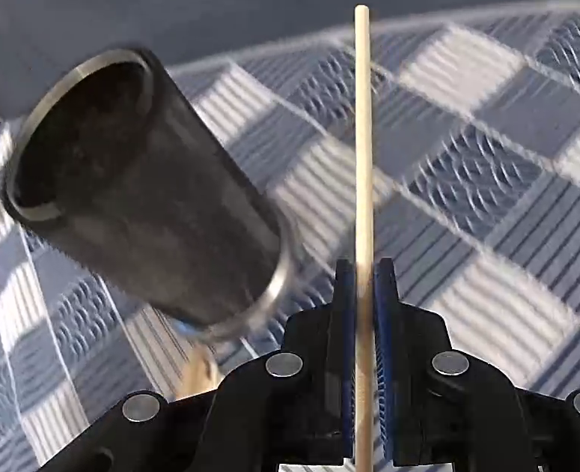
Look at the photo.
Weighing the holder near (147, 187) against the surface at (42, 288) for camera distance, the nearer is the holder near (147, 187).
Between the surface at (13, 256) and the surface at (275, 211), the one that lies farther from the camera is the surface at (13, 256).
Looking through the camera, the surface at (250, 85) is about forty-one centimetres away.
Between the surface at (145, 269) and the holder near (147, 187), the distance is five centimetres.
